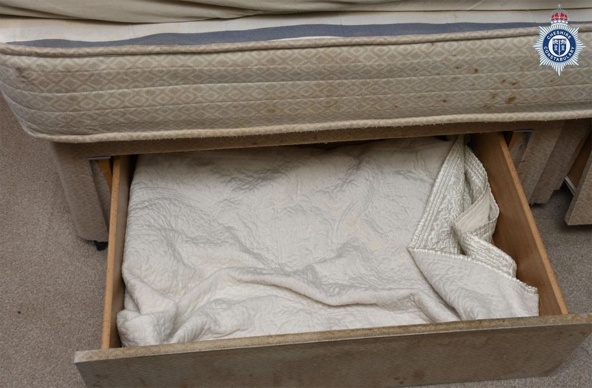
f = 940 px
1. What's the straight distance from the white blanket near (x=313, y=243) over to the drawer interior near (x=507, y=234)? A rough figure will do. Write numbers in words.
thirty-one centimetres
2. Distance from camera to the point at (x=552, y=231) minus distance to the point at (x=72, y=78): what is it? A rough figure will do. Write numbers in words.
thirty-six centimetres
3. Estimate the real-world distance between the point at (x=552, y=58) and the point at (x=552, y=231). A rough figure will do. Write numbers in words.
forty-one centimetres
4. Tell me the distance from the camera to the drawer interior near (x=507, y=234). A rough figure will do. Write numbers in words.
one hundred forty-eight centimetres
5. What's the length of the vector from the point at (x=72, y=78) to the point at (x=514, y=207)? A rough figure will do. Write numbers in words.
sixty-nine centimetres
